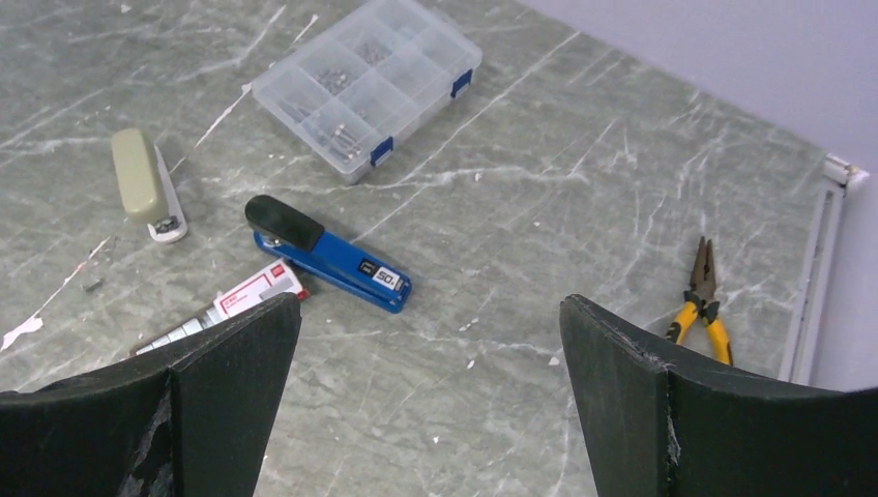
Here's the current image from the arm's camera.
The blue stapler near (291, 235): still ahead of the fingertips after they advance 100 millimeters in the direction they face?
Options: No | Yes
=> Yes
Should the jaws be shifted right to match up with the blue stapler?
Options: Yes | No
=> No
